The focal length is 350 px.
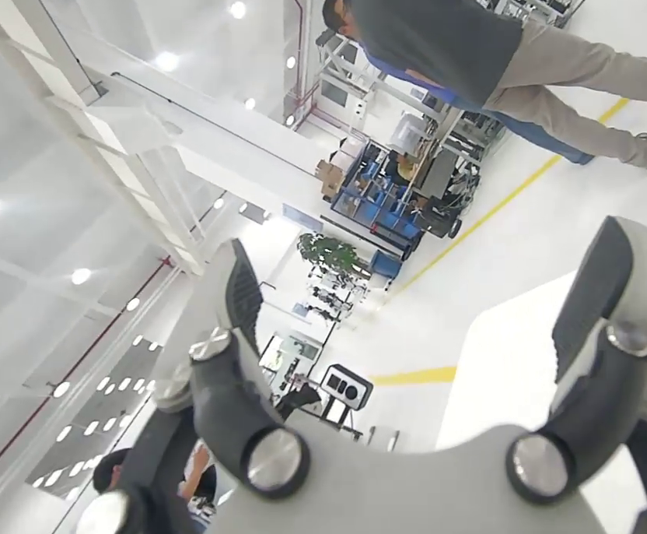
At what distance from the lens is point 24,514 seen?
6574 millimetres

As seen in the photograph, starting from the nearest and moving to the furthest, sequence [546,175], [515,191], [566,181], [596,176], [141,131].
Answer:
[596,176]
[566,181]
[546,175]
[515,191]
[141,131]

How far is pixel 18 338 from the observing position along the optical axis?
5673 mm

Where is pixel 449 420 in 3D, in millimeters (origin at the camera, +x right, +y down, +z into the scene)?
(235, 278, 639)

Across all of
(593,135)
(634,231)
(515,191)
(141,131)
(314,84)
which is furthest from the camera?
(314,84)

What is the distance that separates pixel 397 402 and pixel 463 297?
44.47 inches

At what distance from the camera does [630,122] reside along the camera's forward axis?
1.505 m

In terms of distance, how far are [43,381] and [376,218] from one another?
17.574 feet

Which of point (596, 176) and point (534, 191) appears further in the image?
point (534, 191)

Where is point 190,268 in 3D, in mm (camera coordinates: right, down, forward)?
(-2315, -62, 7336)

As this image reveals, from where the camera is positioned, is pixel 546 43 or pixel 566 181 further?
pixel 566 181

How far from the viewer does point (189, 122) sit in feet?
15.304

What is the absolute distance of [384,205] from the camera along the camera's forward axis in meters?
5.100

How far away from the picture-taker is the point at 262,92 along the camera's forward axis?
5853 mm

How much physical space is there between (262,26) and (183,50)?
1457 mm

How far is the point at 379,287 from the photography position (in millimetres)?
6144

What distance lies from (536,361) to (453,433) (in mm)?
215

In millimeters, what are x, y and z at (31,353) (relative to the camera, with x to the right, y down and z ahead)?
(-3700, 1046, 5993)

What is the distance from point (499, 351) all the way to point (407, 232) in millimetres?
4916

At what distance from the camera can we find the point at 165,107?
461.6cm

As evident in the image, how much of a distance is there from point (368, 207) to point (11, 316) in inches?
178.11

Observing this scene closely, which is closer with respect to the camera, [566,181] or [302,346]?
[566,181]

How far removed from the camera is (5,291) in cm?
516.1
